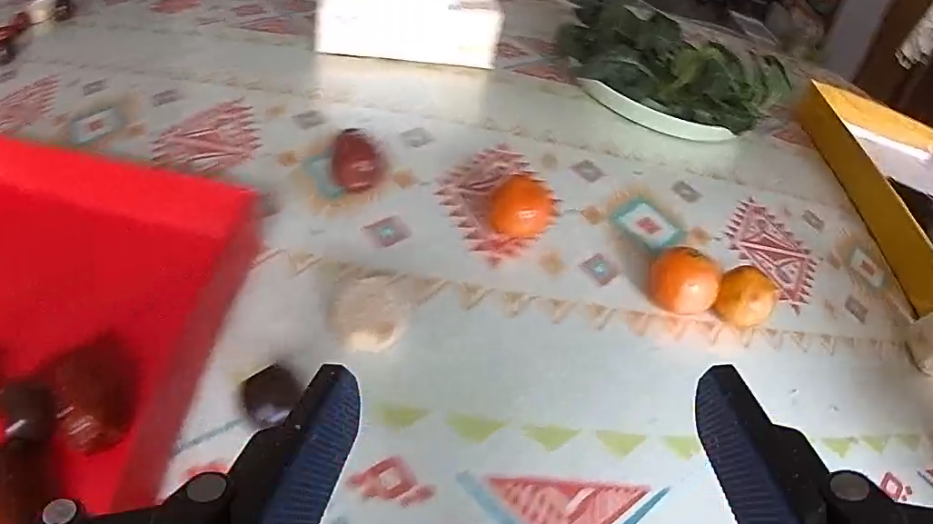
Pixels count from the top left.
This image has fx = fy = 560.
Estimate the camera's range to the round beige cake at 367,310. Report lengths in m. Maybe 0.223m.
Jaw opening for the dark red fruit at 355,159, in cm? Looks like 3.1cm.
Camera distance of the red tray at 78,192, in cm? About 22.8cm from the camera.
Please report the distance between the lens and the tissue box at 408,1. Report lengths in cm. Its depth is about 38.9cm.
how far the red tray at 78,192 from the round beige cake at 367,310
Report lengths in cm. Just about 18.3cm.
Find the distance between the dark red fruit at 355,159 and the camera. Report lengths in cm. It's 28.0cm away.
